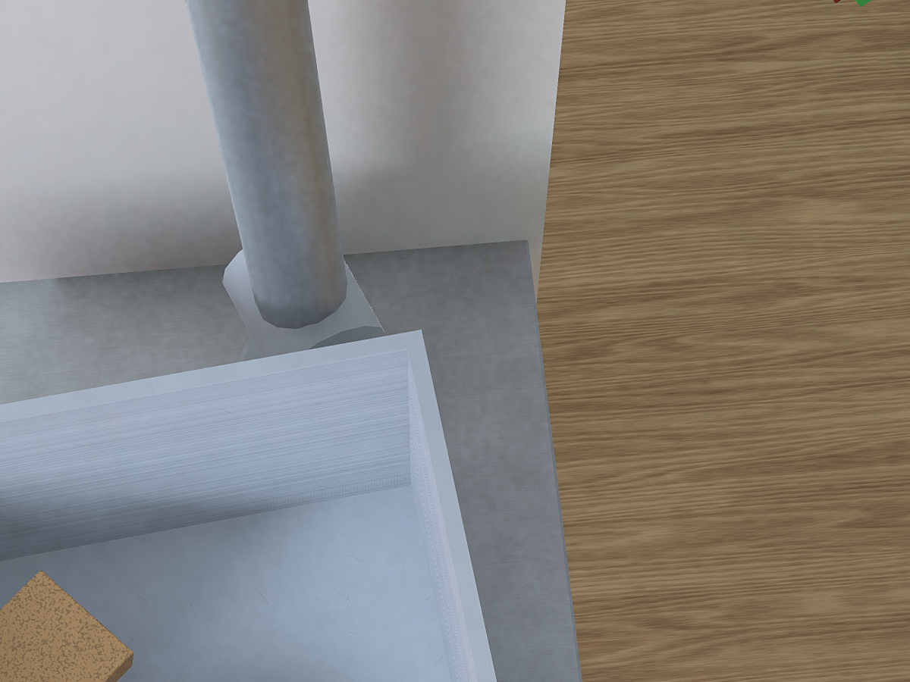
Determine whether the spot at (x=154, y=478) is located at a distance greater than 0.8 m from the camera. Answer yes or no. Yes.
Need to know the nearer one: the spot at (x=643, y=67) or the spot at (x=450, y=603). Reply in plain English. The spot at (x=450, y=603) is closer to the camera.
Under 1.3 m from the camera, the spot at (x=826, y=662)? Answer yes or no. No.
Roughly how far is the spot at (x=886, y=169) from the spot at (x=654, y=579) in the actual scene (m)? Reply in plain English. Looks like 0.58 m.
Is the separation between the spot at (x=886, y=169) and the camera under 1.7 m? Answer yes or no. No.
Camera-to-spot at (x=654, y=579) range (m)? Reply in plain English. It's roughly 2.42 m from the lens.
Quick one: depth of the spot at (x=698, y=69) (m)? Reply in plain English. Looks like 2.69 m.
